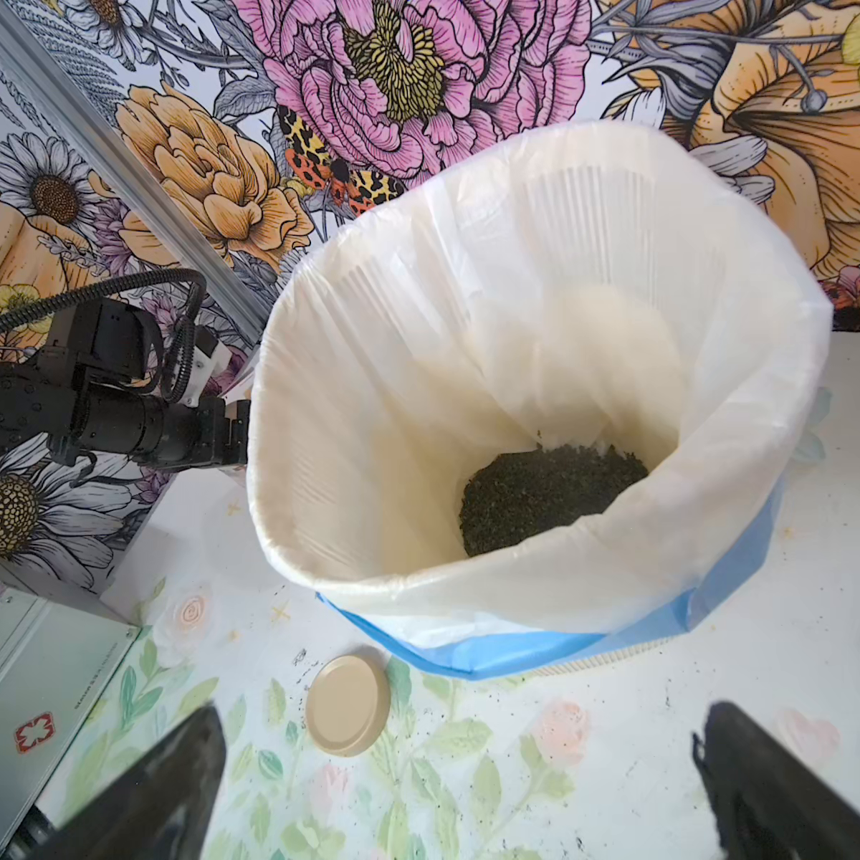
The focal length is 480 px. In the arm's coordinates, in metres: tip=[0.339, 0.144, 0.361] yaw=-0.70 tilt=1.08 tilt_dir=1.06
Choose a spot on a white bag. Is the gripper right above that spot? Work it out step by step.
White bag: at (567, 297)
Spot straight below the gripper: (620, 775)
Offset right in the picture ≈ 0.027 m (as if seen from straight overhead; perspective puts the point's pixel left of the landing spot)
Offset up in the picture ≈ 0.270 m
Picture right, in the arm's axes = (cos(yaw), sin(yaw)) = (cos(-0.70), sin(-0.70)) = (0.765, -0.644)
Picture up, in the arm's axes = (-sin(yaw), cos(yaw)) = (0.644, 0.765)
Move = offset right * picture right + offset up * picture up = 0.027 * (0.765, -0.644) + 0.270 * (0.644, 0.765) = (0.195, 0.189) m
Target = tip + move = (0.339, 0.144) + (0.195, 0.189) = (0.534, 0.333) m
Distance to move = sqrt(0.195^2 + 0.189^2) = 0.272 m
Lined up (within 0.02 m)? 0.272 >= 0.02, so no
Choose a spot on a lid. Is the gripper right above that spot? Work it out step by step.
Lid: at (347, 696)
Spot straight below the gripper: (620, 775)
Offset right in the picture ≈ -0.237 m
Offset up in the picture ≈ 0.059 m
Picture right, in the arm's axes = (cos(yaw), sin(yaw)) = (cos(-0.70), sin(-0.70)) = (0.765, -0.644)
Picture up, in the arm's axes = (-sin(yaw), cos(yaw)) = (0.644, 0.765)
Move = offset right * picture right + offset up * picture up = -0.237 * (0.765, -0.644) + 0.059 * (0.644, 0.765) = (-0.143, 0.198) m
Target = tip + move = (0.339, 0.144) + (-0.143, 0.198) = (0.196, 0.342) m
Distance to move = sqrt((-0.143)^2 + 0.198^2) = 0.244 m
Lined up (within 0.02 m)? 0.244 >= 0.02, so no
